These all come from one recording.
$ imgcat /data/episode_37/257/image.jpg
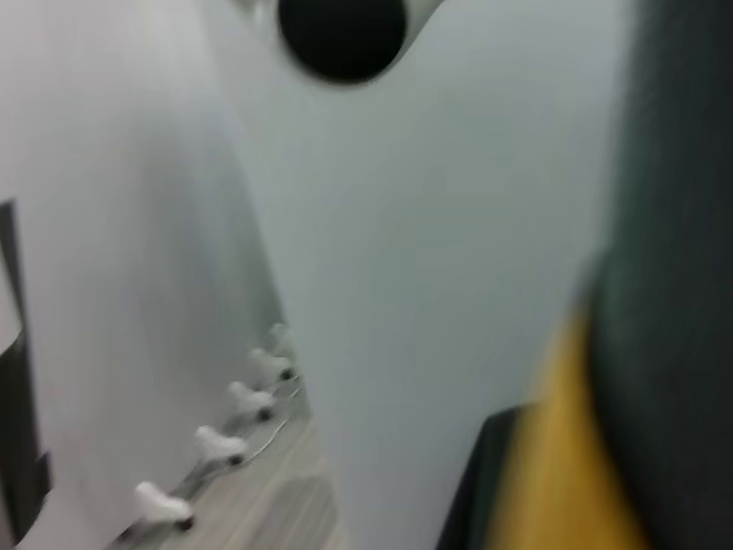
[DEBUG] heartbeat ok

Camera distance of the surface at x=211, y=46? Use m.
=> The depth is 0.80 m.
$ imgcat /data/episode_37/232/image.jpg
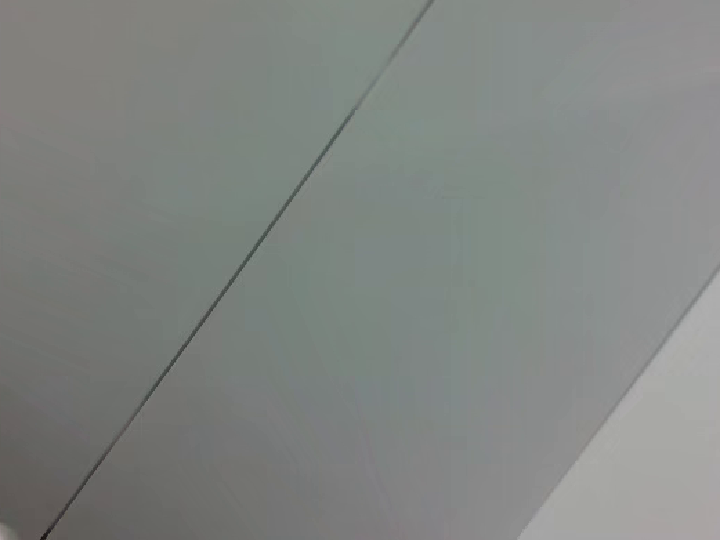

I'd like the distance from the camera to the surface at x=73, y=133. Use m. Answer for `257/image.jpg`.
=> The camera is 3.01 m from the surface at x=73, y=133.
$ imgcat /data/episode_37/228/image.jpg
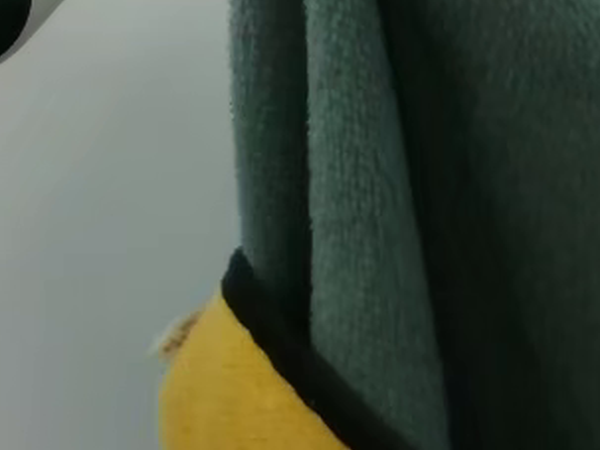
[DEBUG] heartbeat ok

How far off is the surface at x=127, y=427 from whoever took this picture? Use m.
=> I'd estimate 0.86 m.
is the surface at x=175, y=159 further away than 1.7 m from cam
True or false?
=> false
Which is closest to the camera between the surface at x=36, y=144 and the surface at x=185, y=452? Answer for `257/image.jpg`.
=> The surface at x=36, y=144 is closer to the camera.
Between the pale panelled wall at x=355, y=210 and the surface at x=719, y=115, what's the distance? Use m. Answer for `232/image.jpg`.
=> Approximately 0.35 m.
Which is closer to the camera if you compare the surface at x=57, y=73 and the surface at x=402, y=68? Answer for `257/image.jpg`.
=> The surface at x=402, y=68 is closer to the camera.
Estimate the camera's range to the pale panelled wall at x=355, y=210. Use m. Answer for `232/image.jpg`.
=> 0.76 m or so.
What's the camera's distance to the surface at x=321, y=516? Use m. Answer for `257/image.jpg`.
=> Somewhere near 2.81 m.
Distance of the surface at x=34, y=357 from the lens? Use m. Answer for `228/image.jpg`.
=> About 0.85 m from the camera.
